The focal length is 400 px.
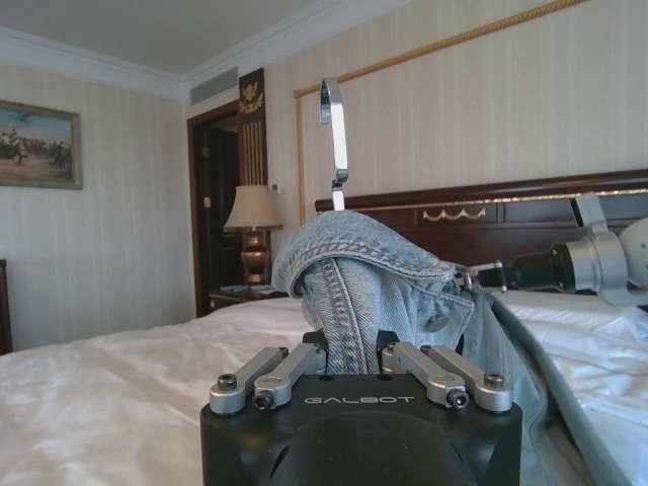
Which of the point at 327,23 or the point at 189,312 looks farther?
the point at 189,312

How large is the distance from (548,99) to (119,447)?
2082mm

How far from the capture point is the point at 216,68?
3.485 metres

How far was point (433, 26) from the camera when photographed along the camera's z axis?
2167 mm

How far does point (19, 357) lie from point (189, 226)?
107.98 inches

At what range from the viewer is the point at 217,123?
3723mm

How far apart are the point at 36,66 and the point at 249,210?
78.50 inches

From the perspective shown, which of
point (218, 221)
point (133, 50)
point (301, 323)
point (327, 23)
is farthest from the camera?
point (218, 221)

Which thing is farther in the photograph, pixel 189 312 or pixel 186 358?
pixel 189 312

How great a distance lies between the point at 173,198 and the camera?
149.73 inches

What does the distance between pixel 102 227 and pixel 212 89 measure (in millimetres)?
1528

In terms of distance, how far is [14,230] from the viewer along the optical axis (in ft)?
9.490

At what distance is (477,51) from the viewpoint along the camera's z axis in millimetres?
2029

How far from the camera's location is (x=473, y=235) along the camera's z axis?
2.076m

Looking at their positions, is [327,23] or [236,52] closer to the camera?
[327,23]

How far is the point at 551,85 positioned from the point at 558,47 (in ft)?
0.547

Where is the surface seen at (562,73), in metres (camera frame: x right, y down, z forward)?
(1.074, -0.794, 1.790)

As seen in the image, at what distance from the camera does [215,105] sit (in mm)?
3558

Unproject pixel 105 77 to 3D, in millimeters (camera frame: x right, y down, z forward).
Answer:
(-1848, -1445, 3338)

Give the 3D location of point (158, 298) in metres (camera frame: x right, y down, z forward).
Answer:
(-1.547, 0.459, 3.699)

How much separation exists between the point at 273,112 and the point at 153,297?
78.78 inches

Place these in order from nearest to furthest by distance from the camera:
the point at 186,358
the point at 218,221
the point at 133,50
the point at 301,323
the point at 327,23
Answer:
the point at 186,358 → the point at 301,323 → the point at 327,23 → the point at 133,50 → the point at 218,221

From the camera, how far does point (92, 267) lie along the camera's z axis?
129.21 inches
